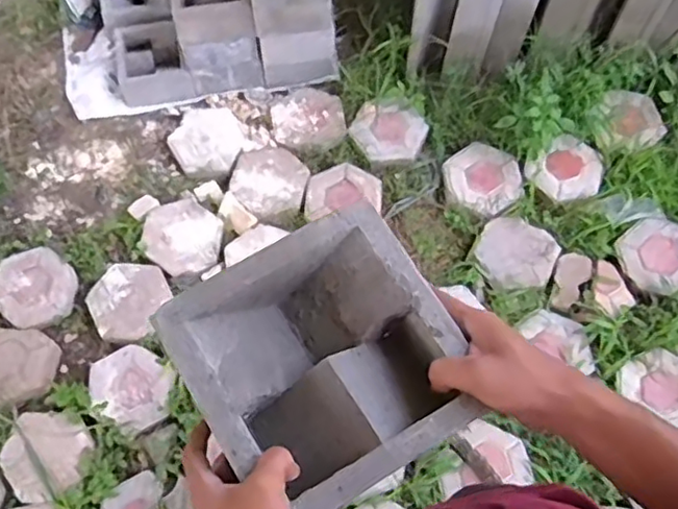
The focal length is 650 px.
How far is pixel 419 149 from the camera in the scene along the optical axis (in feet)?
5.93

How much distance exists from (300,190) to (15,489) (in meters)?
1.01

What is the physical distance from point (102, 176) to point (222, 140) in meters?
0.35

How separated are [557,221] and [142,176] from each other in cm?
114.6

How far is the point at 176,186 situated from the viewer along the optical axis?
1.78 metres

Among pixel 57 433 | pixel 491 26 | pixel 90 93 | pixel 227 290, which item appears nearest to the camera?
pixel 227 290

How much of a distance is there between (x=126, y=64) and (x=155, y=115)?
0.16 m

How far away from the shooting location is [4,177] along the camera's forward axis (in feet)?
5.76

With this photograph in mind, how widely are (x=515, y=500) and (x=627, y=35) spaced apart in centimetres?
151.2

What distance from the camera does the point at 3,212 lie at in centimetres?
171.1

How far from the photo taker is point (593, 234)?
172.4 cm

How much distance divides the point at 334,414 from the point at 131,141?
1.57 m

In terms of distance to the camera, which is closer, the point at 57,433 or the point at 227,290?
the point at 227,290

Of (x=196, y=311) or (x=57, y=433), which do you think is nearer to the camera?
(x=196, y=311)

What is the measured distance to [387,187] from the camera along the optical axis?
1771 millimetres

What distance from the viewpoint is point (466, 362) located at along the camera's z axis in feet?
1.55

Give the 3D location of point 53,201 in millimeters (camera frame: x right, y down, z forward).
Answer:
(-777, -139, 1750)

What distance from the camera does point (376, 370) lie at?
0.51m

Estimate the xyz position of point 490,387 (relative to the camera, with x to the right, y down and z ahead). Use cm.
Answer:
(11.0, 9.8, 46.7)

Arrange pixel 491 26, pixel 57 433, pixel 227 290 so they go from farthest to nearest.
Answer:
pixel 491 26, pixel 57 433, pixel 227 290

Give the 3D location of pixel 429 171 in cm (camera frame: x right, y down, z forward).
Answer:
(24.5, -22.1, 180.1)

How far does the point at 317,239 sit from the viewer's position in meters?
0.52

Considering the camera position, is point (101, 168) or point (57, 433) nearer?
point (57, 433)
